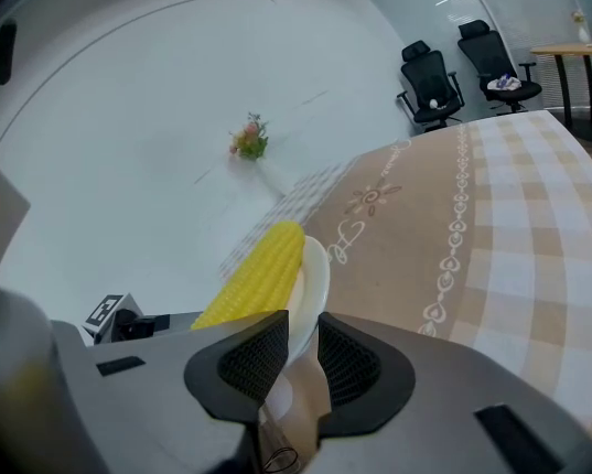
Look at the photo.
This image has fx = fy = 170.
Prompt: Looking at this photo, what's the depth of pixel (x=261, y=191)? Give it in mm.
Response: 743 millimetres

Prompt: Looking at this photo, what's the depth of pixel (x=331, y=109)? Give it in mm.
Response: 895 millimetres

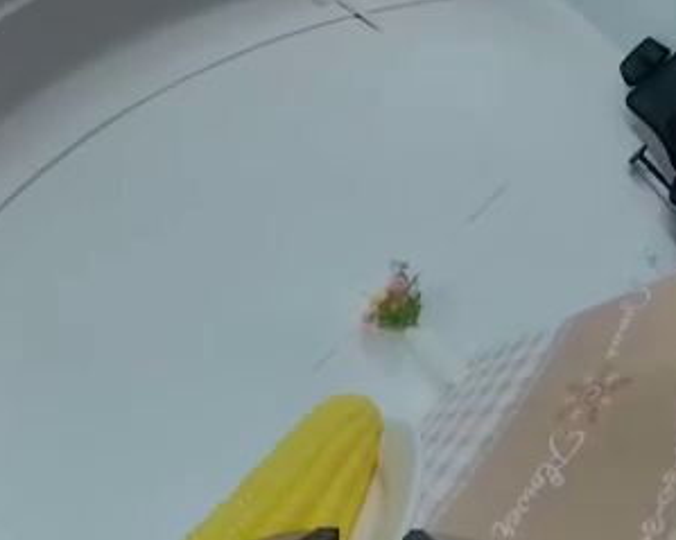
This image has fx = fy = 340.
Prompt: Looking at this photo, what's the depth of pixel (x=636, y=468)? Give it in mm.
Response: 213 millimetres

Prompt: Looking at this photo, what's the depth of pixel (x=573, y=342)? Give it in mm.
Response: 527 millimetres

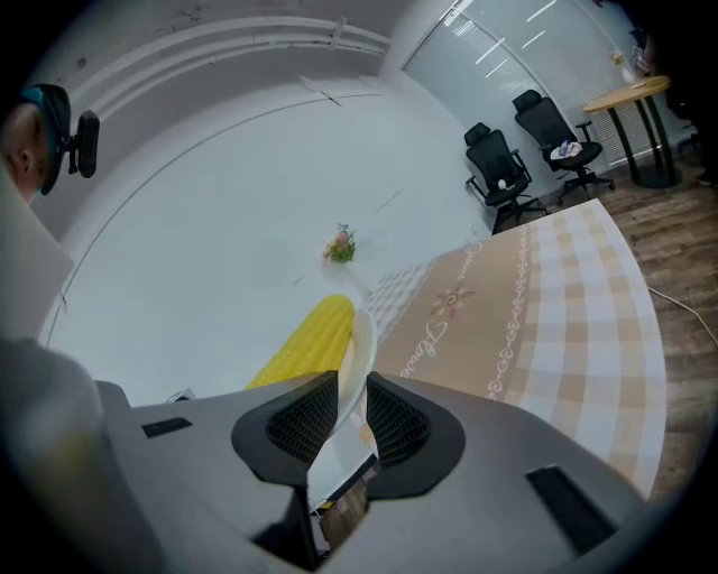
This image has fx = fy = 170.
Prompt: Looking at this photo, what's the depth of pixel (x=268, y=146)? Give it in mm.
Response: 789 millimetres

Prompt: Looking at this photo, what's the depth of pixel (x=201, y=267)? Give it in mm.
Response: 605 millimetres

